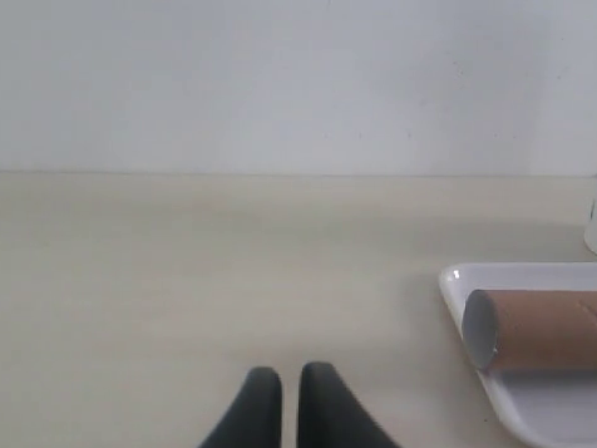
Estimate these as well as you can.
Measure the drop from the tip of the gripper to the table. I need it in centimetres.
18.2 centimetres.
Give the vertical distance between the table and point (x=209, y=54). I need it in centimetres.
12.8 centimetres.
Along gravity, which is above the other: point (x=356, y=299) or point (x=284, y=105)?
Point (x=284, y=105).
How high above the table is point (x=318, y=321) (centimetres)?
0.0 centimetres.
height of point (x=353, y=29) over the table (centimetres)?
15.3 centimetres.
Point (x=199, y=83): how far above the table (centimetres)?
10.0 centimetres.
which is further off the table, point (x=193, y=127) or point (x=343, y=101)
Point (x=343, y=101).
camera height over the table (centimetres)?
27.3 centimetres.
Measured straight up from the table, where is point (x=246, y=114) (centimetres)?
6.9 centimetres.
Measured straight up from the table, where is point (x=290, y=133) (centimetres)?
4.9 centimetres.
